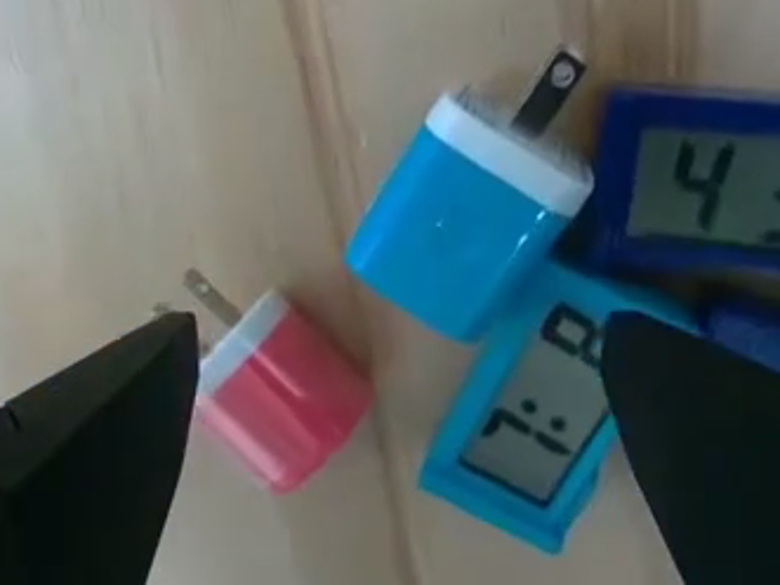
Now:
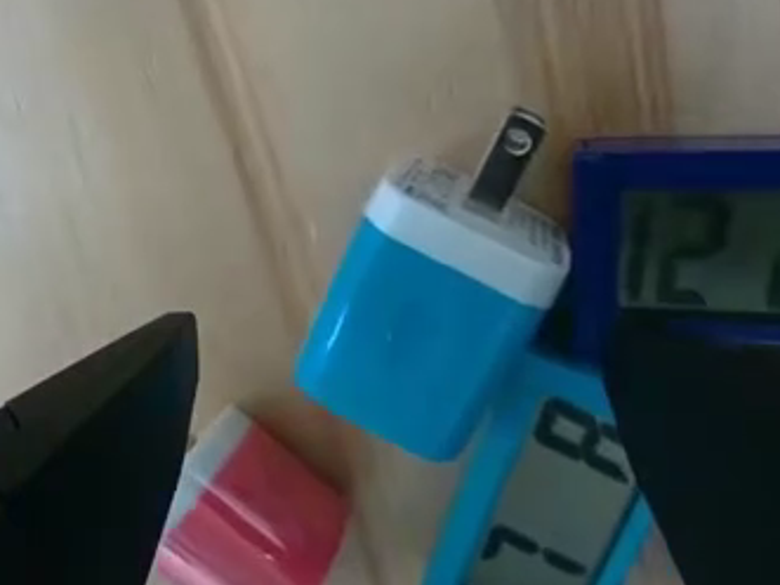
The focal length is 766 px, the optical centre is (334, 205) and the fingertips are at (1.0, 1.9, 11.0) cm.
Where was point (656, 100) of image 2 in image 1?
[682, 49]
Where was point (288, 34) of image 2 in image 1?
out of view
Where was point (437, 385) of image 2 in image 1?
[469, 276]
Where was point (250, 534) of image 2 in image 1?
[284, 394]
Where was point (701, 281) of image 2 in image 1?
[701, 210]
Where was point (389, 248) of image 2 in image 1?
[443, 153]
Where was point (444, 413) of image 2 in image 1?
[469, 302]
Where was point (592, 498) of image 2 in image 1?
[582, 391]
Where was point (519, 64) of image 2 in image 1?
[567, 8]
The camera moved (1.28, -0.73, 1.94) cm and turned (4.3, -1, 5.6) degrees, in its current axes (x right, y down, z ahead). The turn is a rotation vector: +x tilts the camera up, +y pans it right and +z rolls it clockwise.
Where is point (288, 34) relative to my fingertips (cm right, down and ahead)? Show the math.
Match in image 1: out of view, so can't triangulate
Estimated depth ≈ 14.5 cm
Right of the camera = (x - centre x) × depth / focal length = (288 - 334) × 14.5 / 766 = -0.9 cm
Down from the camera = (y - centre y) × depth / focal length = (34 - 205) × 14.5 / 766 = -3.2 cm
Offset = (right, down, depth) - fingertips = (-0.9, -3.2, 14.5) - (1.0, 1.9, 11.0) = (-1.9, -5.1, 3.5) cm
Would the fingertips close on that exact spot? no
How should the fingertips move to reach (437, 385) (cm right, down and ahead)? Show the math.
Match in image 1: (469, 276)
Lens distortion: small
Without the rotation = (469, 276) rotated by (-4.3, 1, -5.6) degrees = (493, 320)
Parallax in y = 320 - 385 = -65 px
Pixels from centre = 320 - 205 = 115 px
Depth = (focal length × move down - pixels from centre × move ahead) / parallax = (766 × (-0.73) - 115 × 1.94) / (-65) = (-559.18 - 223.1) / (-65) = -782.28 / (-65) = 12.0 cm
Right of the camera = (x - centre x) × depth / focal length = (437 - 334) × 12.0 / 766 = 1.6 cm
Down from the camera = (y - centre y) × depth / focal length = (385 - 205) × 12.0 / 766 = 2.8 cm
Offset = (right, down, depth) - fingertips = (1.6, 2.8, 12.0) - (1.0, 1.9, 11.0) = (0.6, 0.9, 1.0) cm
Would the fingertips close on that exact spot? maybe
